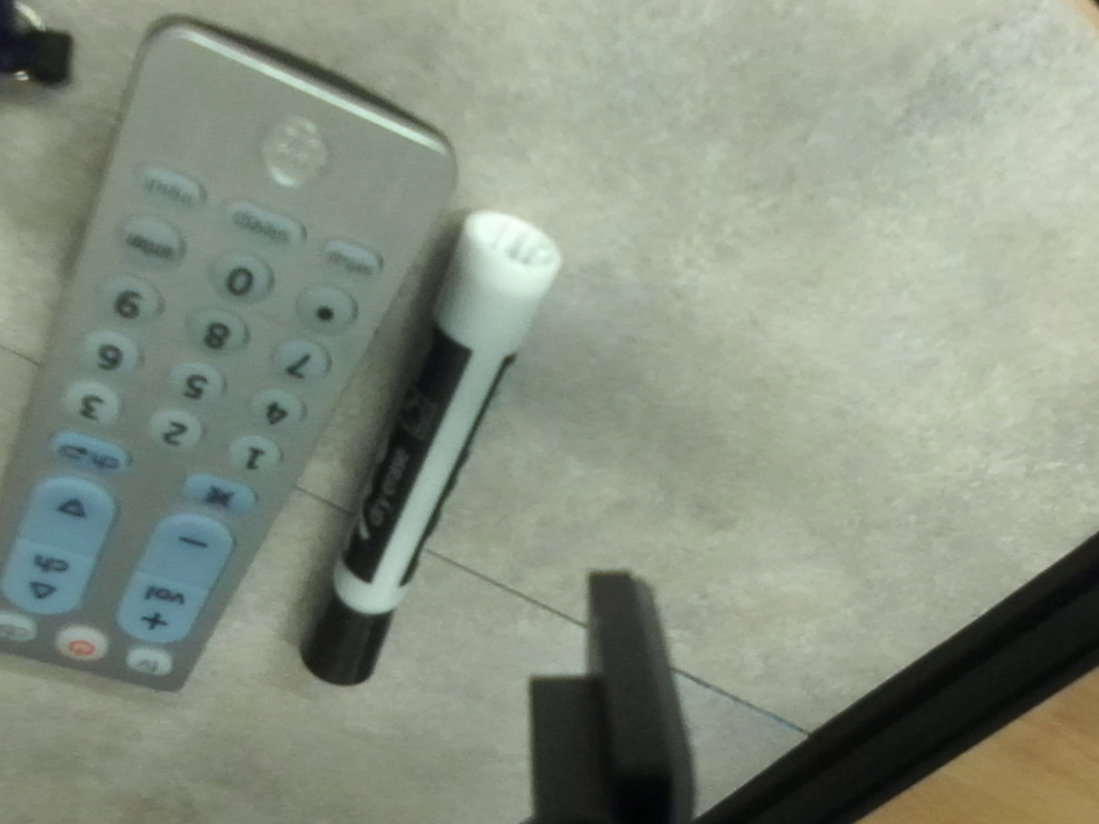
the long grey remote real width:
5 cm
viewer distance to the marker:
22 cm
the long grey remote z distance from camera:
19 cm
